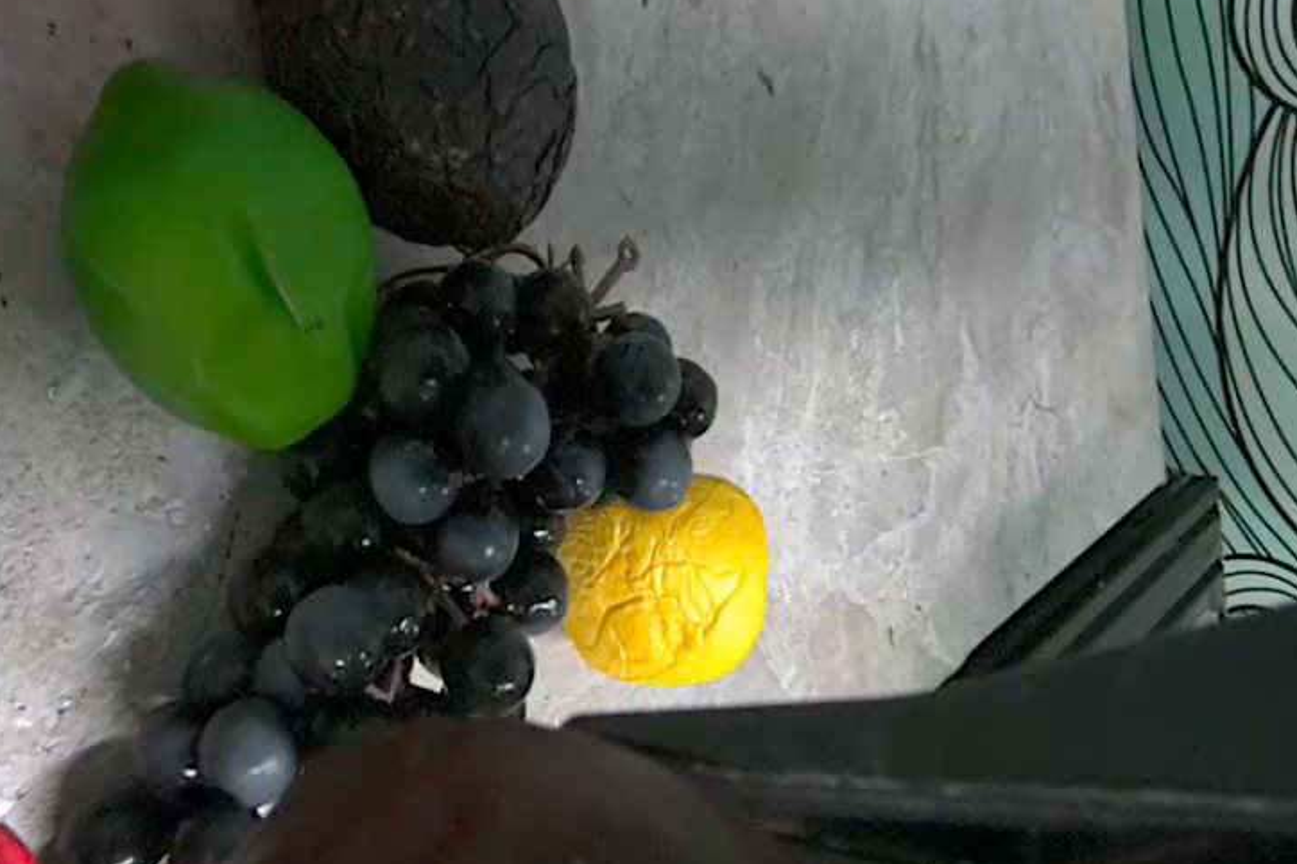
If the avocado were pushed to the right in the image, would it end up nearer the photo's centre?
Yes.
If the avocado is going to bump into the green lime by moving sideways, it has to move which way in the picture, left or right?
Left.
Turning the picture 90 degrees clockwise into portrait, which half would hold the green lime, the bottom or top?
Top.
